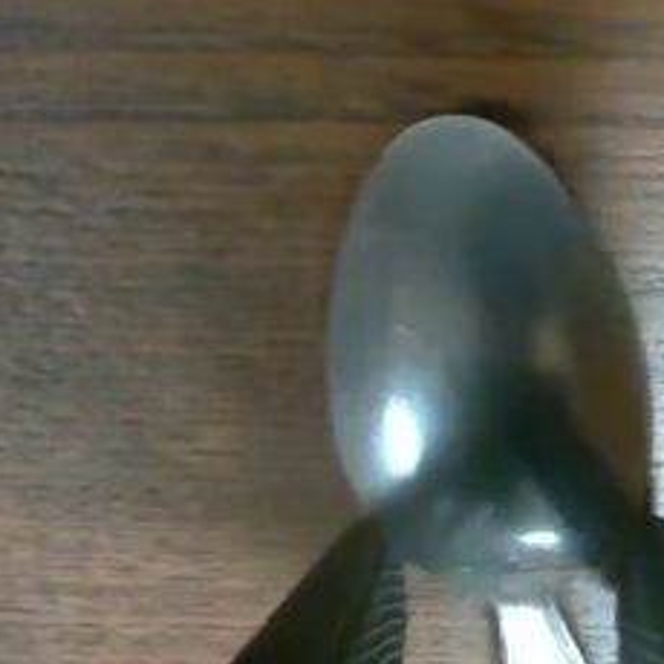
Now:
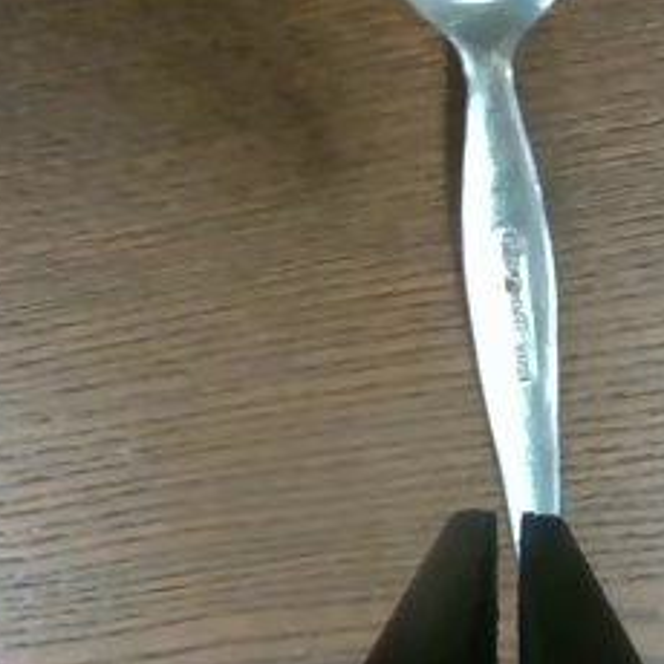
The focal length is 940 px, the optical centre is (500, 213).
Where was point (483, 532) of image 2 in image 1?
on the gripper
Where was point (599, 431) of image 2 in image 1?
out of view
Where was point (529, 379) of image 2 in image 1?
out of view
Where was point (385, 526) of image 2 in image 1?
out of view
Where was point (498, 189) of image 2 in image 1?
out of view
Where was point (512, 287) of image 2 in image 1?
out of view
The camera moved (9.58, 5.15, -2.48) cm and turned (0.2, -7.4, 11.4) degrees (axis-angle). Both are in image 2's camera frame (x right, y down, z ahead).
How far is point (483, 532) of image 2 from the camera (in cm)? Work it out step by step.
Match in image 1: it moves with the camera, so can't triangulate
Depth by eye ≈ 8.7 cm
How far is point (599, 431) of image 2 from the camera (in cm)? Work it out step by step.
Match in image 1: out of view, so can't triangulate
Depth by eye ≈ 14.0 cm
